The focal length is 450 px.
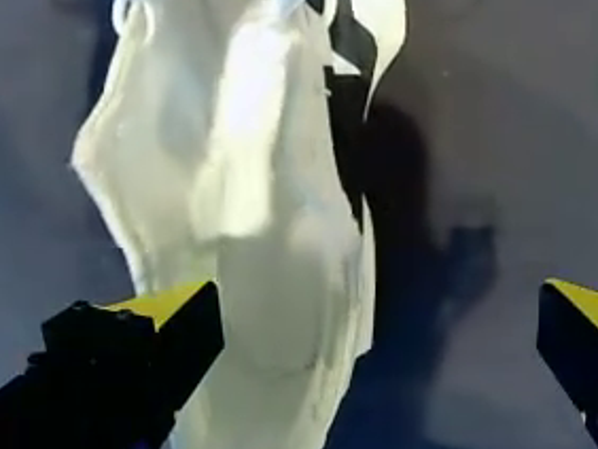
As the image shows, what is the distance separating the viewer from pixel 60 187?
0.236m

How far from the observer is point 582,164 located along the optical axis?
0.634ft

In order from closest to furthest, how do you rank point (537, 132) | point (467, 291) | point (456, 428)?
point (537, 132)
point (467, 291)
point (456, 428)

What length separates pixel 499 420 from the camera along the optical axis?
0.233 m

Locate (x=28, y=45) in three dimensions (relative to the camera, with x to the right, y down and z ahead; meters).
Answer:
(-0.171, -0.095, 0.221)

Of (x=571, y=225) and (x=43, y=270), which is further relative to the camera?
(x=43, y=270)

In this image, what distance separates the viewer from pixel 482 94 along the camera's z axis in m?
0.193

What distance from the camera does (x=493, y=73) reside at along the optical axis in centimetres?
19.0

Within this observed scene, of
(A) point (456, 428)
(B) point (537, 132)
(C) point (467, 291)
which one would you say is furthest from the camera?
(A) point (456, 428)

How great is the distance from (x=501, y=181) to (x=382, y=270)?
0.241 ft

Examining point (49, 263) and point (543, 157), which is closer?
point (543, 157)

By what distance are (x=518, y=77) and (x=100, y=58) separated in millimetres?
220

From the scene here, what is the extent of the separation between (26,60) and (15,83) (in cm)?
1.6

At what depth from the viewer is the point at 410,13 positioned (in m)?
0.189

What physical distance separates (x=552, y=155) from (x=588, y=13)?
7.9cm

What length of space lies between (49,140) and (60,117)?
1.6cm

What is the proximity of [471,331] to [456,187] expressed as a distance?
0.079 meters

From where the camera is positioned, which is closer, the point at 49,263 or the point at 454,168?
the point at 454,168

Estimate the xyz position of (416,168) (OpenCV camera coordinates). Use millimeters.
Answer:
(56, -26, 206)

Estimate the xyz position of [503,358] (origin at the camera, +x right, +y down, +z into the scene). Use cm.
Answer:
(10.8, 8.0, 22.3)

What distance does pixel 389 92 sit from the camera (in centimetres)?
19.9

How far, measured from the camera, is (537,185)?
0.653 feet

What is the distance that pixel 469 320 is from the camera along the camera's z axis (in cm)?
22.0
